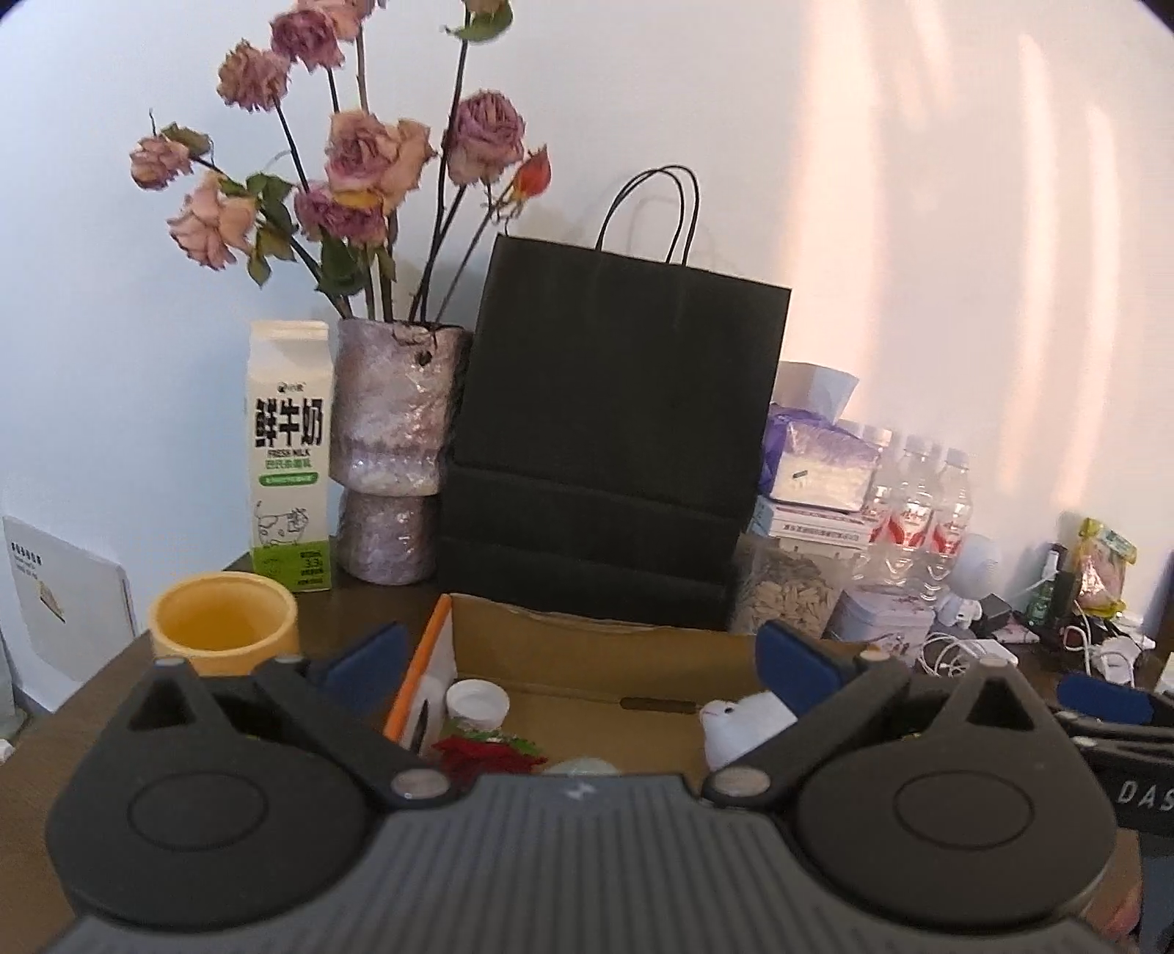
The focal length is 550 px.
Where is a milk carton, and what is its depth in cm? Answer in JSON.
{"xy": [290, 470], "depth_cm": 40.7}
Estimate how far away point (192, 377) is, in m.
0.55
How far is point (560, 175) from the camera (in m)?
0.49
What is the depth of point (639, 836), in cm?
5.0
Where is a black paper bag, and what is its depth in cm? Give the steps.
Pixel: (615, 441)
Edge pixels: (469, 363), (765, 416)
Span in the image = √((765 - 469)² + (416 - 363)²) = 301 px
Real span ≈ 25.1 cm
Depth = focal length · real span / span in the image = 550 · 25.1 / 301 = 45.9 cm
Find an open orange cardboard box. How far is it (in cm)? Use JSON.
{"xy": [587, 649], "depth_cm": 37.2}
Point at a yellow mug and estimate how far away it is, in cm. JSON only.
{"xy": [220, 623], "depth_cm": 29.6}
